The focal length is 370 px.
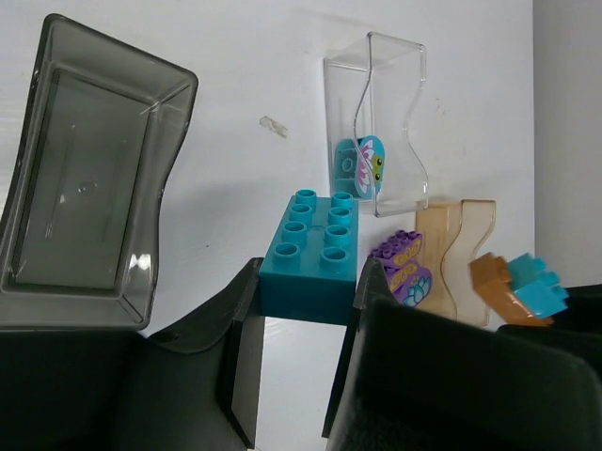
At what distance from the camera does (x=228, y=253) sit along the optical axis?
1.036 ft

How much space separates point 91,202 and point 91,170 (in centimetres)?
2.2

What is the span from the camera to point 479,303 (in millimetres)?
478

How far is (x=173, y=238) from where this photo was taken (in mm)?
287

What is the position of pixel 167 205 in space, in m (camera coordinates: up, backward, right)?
(0.018, -0.283, -0.102)

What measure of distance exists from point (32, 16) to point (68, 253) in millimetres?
149

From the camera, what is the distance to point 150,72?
0.741ft

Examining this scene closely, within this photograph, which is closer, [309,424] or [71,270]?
[71,270]

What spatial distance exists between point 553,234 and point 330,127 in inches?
23.53

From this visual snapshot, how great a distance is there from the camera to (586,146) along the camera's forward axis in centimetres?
65.3

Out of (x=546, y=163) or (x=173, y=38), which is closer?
(x=173, y=38)

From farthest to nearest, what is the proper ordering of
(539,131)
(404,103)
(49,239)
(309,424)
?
(539,131)
(404,103)
(309,424)
(49,239)

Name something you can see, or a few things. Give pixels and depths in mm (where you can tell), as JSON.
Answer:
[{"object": "long teal brick", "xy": [310, 256], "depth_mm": 129}, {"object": "clear bin", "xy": [395, 113]}, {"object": "dark grey bin", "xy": [85, 178], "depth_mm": 249}, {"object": "amber bin", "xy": [456, 244]}]

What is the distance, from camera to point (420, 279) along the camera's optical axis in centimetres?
43.2

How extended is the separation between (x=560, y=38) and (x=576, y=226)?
342 millimetres

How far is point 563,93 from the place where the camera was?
66.3 cm

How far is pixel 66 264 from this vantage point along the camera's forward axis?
24.6cm

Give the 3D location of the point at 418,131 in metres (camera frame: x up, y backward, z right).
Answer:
(0.122, -0.459, 0.146)
